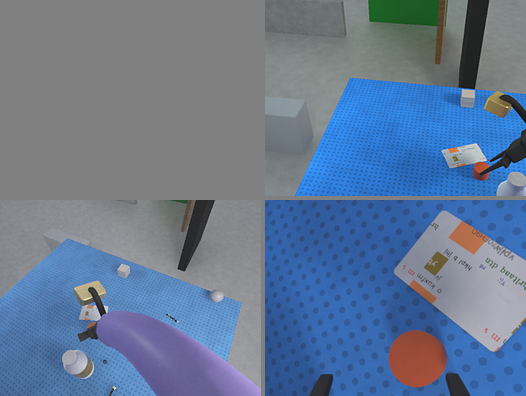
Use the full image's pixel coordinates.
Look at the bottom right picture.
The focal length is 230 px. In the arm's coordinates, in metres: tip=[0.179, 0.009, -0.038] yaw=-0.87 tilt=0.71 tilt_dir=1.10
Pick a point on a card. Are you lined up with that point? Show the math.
Card: at (474, 280)
Going straight down, the gripper lands at: (398, 374)
Gap right in the image ≈ 0.045 m
Gap up in the image ≈ 0.058 m
Image right, in the arm's axes = (cos(yaw), sin(yaw)) = (cos(-0.87), sin(-0.87)) = (0.645, -0.764)
Image up, in the arm's axes = (-sin(yaw), cos(yaw)) = (0.764, 0.645)
Move = gap right · image right + gap up · image up = 0.045 · (0.645, -0.764) + 0.058 · (0.764, 0.645) = (0.073, 0.003) m
New position = tip + move = (0.179, 0.009) + (0.073, 0.003) = (0.252, 0.012) m
Length of the move = √(0.073² + 0.003²) = 0.073 m
Lined up (within 0.02 m)? 0.073 ≥ 0.02, so no
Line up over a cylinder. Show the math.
Cylinder: at (417, 358)
Going straight down, the gripper lands at: (398, 374)
Gap right in the image ≈ 0.011 m
Gap up in the image ≈ 0.009 m
Image right, in the arm's axes = (cos(yaw), sin(yaw)) = (cos(-0.87), sin(-0.87)) = (0.645, -0.764)
Image up, in the arm's axes = (-sin(yaw), cos(yaw)) = (0.764, 0.645)
Move = gap right · image right + gap up · image up = 0.011 · (0.645, -0.764) + 0.009 · (0.764, 0.645) = (0.014, -0.003) m
New position = tip + move = (0.179, 0.009) + (0.014, -0.003) = (0.193, 0.006) m
Length of the move = √(0.014² + (-0.003)²) = 0.014 m
Lined up already (within 0.02 m)? 0.014 < 0.02, so yes
